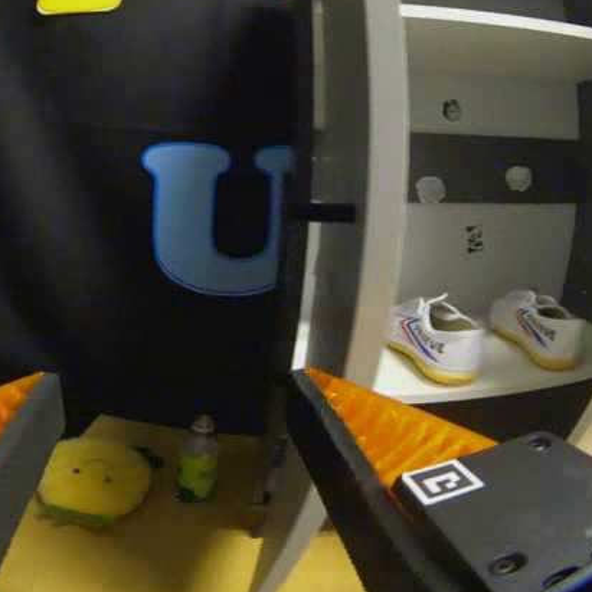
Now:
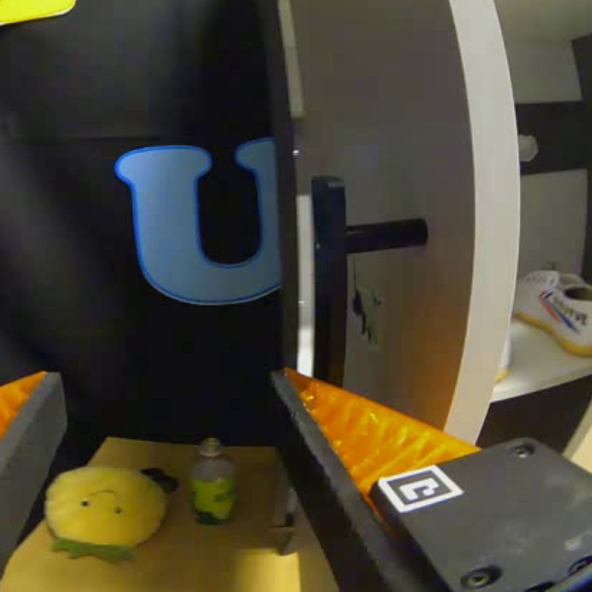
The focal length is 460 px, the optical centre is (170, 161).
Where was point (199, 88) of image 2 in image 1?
[226, 92]
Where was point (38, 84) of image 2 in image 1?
[77, 74]
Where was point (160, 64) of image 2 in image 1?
[194, 66]
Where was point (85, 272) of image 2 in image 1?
[100, 254]
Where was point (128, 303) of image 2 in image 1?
[137, 287]
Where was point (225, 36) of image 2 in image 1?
[255, 47]
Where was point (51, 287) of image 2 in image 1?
[66, 265]
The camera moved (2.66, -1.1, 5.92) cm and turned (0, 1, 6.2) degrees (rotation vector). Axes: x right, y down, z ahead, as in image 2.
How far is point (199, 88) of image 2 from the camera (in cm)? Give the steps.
Match in image 1: (226, 92)
Lens distortion: too large to triangulate
Depth by eye ≈ 77.8 cm
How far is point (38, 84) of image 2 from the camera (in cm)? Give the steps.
Match in image 1: (77, 74)
Lens distortion: too large to triangulate
Depth by eye ≈ 80.7 cm
